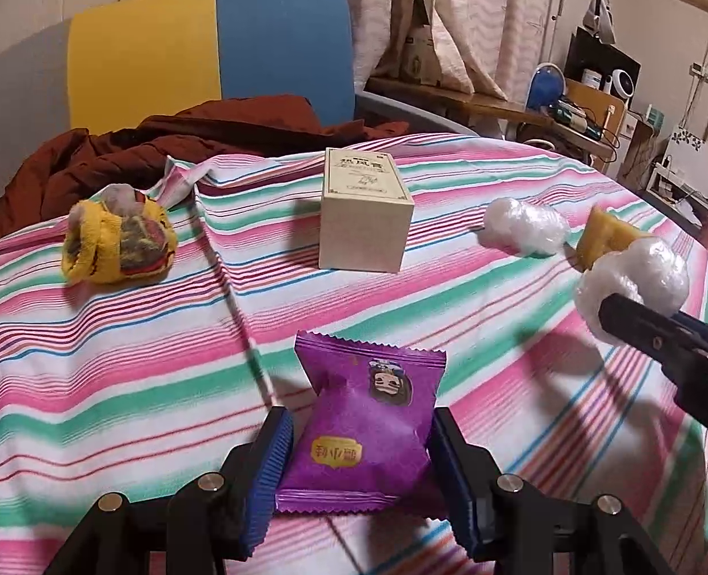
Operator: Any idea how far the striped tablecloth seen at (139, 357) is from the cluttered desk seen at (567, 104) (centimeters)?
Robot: 207.1 centimeters.
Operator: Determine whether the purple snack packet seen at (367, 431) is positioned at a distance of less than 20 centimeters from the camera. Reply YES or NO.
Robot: YES.
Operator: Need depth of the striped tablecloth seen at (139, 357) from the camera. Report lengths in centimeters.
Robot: 14.6 centimeters.
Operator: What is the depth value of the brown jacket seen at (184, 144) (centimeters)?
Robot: 39.9 centimeters.
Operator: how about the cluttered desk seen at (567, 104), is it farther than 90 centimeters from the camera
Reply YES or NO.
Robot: YES.
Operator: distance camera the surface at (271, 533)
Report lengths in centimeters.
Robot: 9.4 centimeters.
